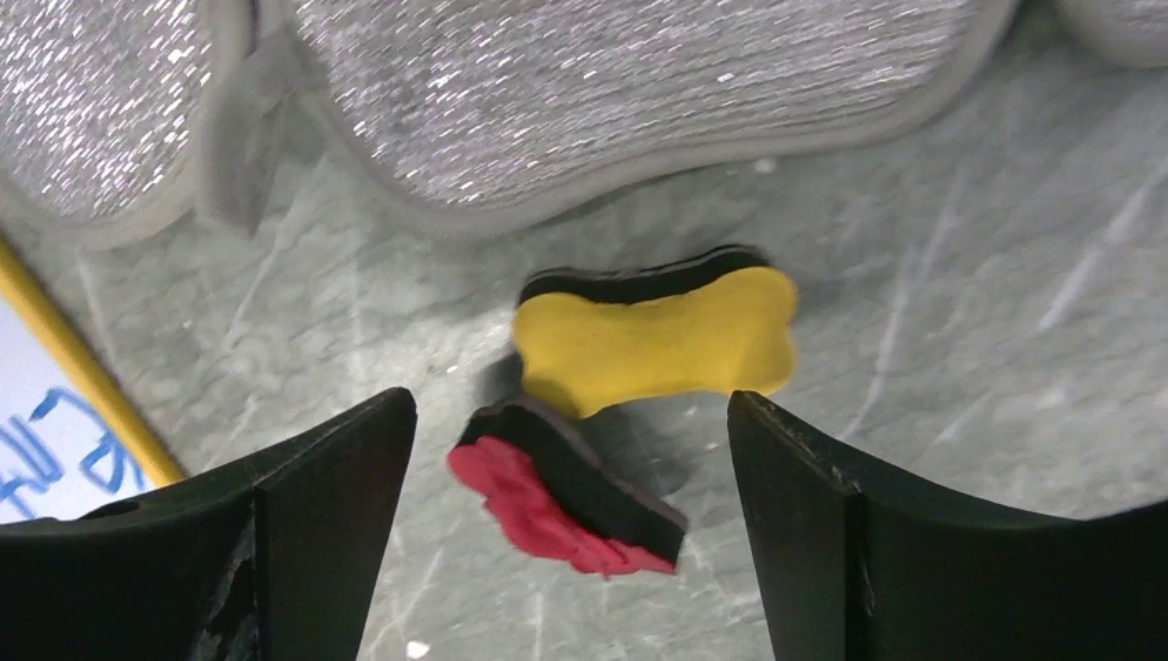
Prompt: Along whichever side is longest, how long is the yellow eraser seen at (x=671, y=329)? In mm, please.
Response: Around 72 mm.

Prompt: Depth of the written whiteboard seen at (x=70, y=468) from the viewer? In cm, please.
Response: Around 19.0 cm.

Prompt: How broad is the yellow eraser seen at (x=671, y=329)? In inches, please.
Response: Around 1.4 in.

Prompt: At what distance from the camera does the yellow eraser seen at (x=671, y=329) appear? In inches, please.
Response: Around 6.0 in.

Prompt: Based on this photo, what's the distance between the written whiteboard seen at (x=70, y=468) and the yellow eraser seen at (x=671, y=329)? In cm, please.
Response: Around 19.7 cm.

